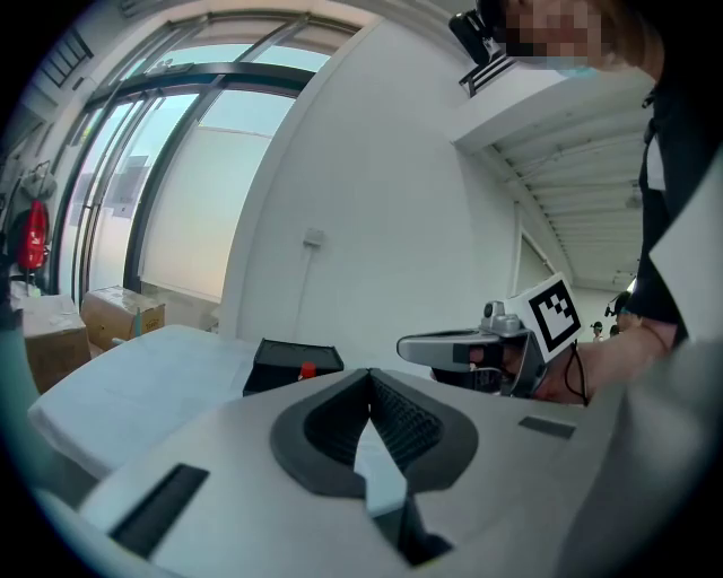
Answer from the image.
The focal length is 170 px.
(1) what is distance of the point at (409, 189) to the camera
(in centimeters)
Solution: 98.3 cm
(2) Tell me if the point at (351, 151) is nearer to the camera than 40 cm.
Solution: Nope
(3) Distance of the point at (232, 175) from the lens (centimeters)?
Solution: 91.6 cm
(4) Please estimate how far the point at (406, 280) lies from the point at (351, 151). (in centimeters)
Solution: 83.8 cm
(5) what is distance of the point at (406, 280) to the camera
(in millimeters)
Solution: 1019 mm
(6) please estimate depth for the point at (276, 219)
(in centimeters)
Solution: 75.1 cm
